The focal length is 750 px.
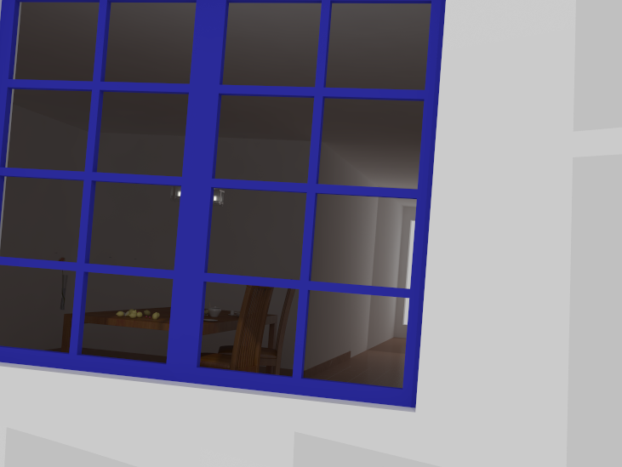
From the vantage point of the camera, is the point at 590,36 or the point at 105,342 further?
the point at 105,342

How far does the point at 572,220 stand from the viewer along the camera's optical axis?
232 cm

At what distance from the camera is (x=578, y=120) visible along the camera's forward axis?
234 centimetres

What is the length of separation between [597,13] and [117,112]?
5691 millimetres

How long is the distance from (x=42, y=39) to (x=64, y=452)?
3200 millimetres

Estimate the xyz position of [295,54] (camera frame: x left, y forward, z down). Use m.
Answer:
(0.09, 4.82, -1.13)

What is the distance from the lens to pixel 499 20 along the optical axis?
2.42 metres

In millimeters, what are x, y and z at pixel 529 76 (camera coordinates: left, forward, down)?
(-696, 2382, -498)

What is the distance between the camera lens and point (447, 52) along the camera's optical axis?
96.6 inches

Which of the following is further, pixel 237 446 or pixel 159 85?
pixel 159 85

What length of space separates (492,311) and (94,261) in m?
6.82

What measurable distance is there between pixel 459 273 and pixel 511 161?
39 cm

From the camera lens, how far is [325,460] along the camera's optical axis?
2.46 meters

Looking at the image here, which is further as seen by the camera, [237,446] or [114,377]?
[114,377]

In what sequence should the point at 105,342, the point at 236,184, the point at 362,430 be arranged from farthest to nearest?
1. the point at 105,342
2. the point at 236,184
3. the point at 362,430

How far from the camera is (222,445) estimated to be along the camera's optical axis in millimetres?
2552

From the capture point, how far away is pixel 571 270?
231 centimetres

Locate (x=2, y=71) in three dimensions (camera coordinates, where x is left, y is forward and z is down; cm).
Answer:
(117, 296, -61)

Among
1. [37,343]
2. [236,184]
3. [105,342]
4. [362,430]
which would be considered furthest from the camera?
[105,342]

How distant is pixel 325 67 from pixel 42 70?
389cm

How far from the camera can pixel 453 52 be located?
2.45 metres

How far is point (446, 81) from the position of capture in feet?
8.03

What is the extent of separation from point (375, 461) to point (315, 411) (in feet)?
0.84
